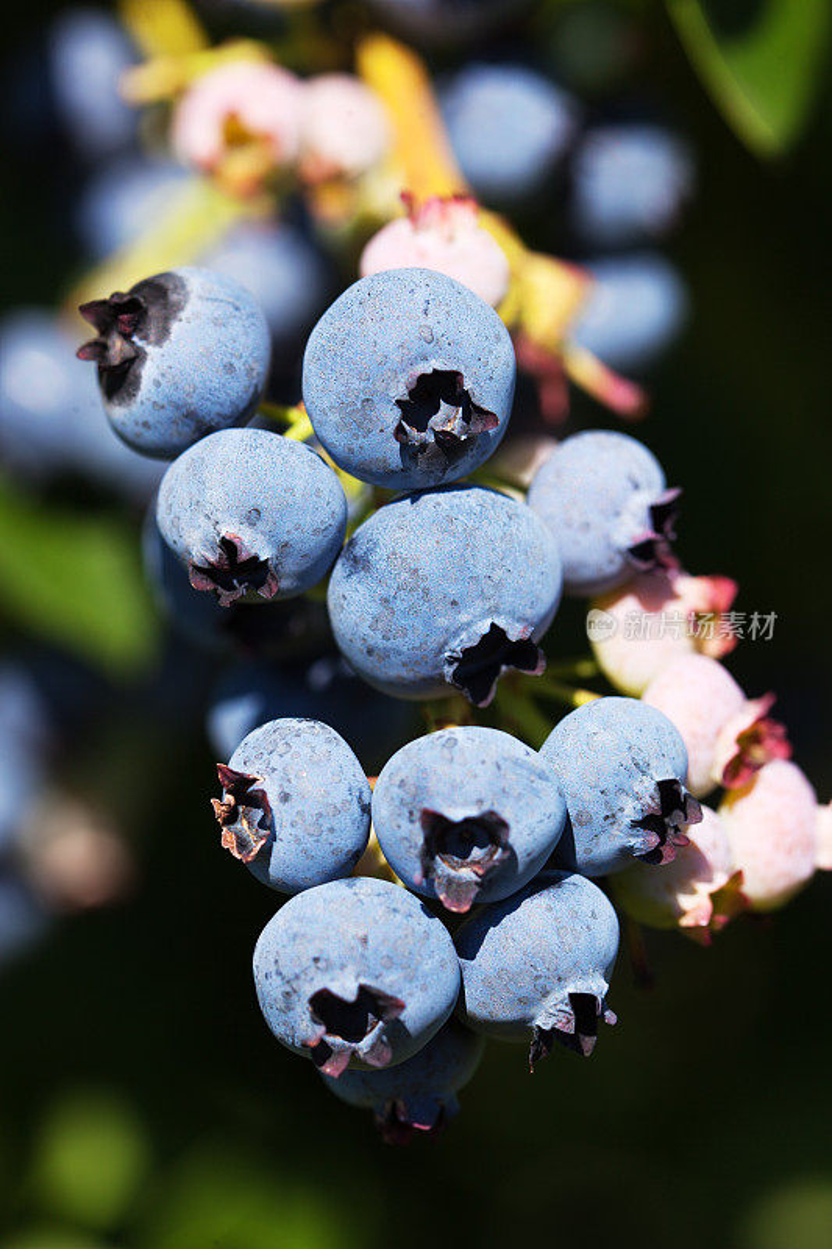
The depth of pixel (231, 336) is 14.0 cm.
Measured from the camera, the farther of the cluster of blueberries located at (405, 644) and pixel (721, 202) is pixel (721, 202).
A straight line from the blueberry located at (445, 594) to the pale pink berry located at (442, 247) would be 3.1 cm long.
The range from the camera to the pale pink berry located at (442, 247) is 14.4 cm.
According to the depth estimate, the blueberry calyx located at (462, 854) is 12.5 cm from the camera.
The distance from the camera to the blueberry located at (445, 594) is 12.8 cm.
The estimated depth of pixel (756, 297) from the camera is 21.5 cm.
